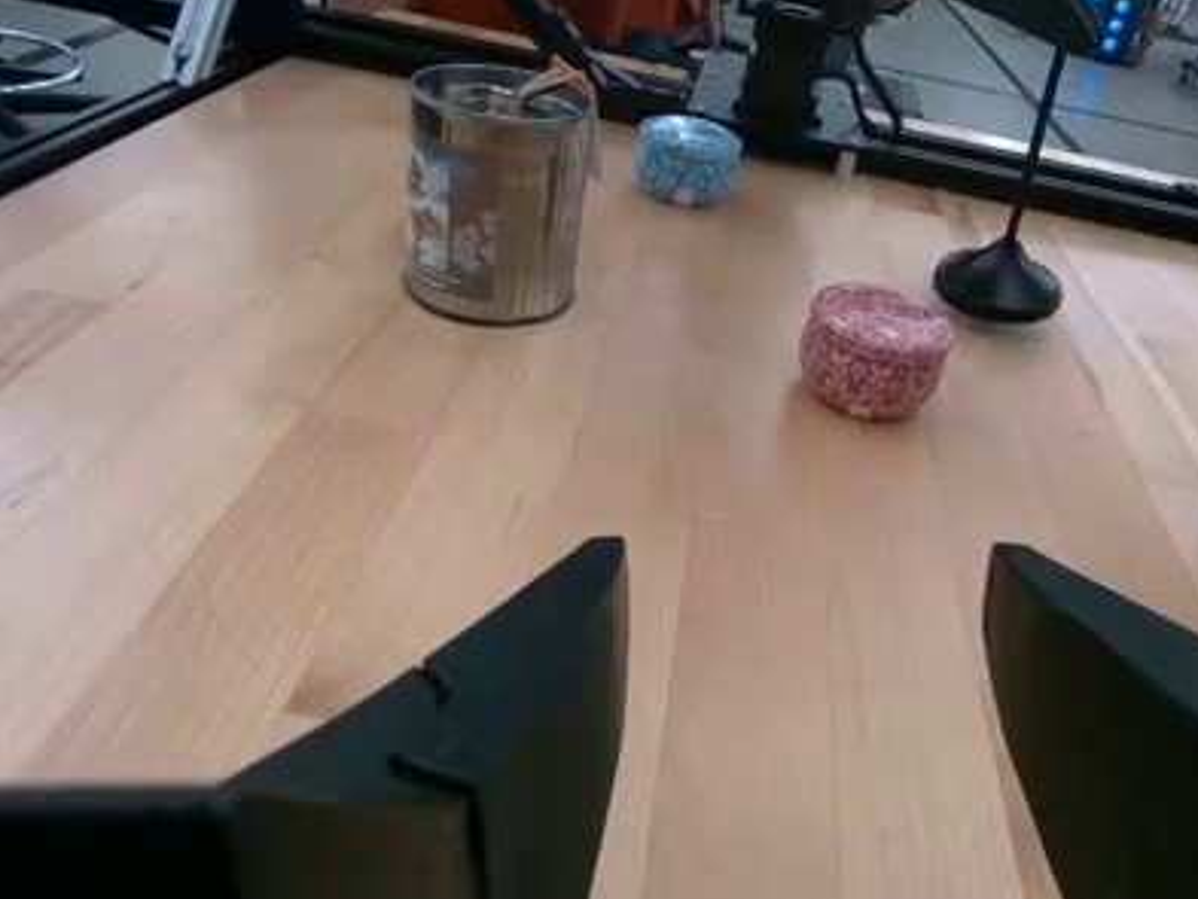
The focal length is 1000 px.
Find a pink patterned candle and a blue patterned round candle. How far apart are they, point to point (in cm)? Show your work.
Pink patterned candle: pixel (873, 348), depth ≈ 40.2 cm
Blue patterned round candle: pixel (684, 147), depth ≈ 57.1 cm
Difference in the image plane ≈ 15.2 cm
Depth difference = 57.1 − 40.2 = 16.9 cm
Distance = √(difference in the image plane² + depth difference²) = √(15.2² + 16.9²) = 22.7 cm
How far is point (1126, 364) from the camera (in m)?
0.523
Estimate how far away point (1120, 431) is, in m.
0.458
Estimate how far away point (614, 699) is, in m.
0.097
